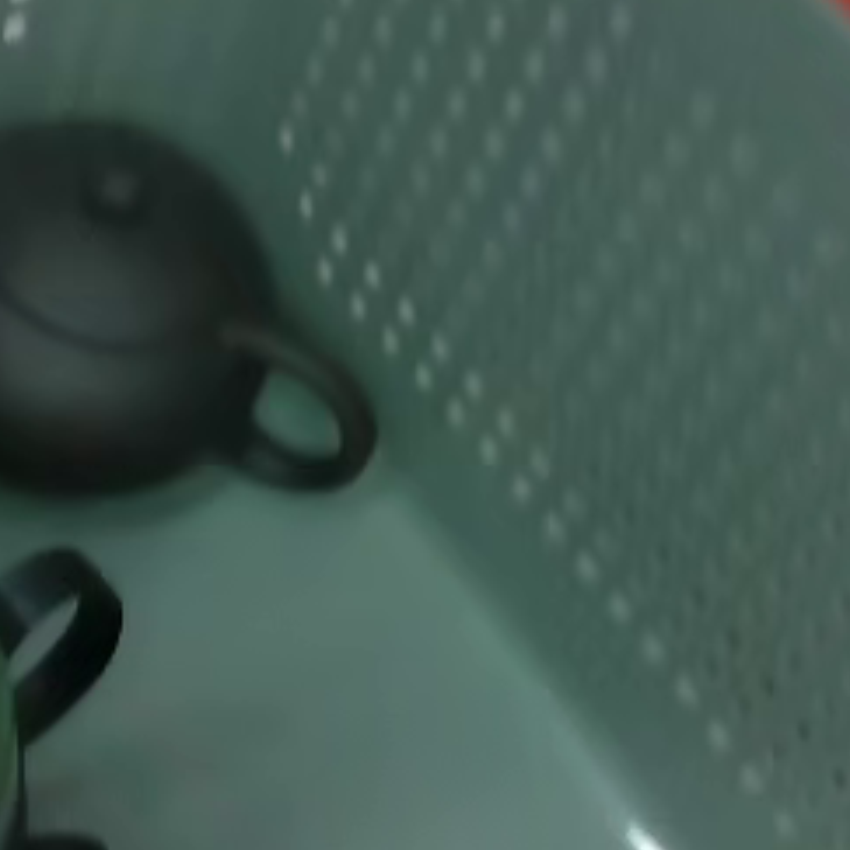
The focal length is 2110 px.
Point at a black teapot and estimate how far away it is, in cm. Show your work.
Position in the image: (71, 323)
Opposite edges: (122, 127), (122, 487)
Size in the image = 487 − 127 = 360 px
True size ≈ 7.1 cm
Distance = focal length × true size ÷ size in the image = 2110 × 7.1 ÷ 360 = 41.6 cm
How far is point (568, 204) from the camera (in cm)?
37.3
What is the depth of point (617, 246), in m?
0.367
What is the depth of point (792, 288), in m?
0.339
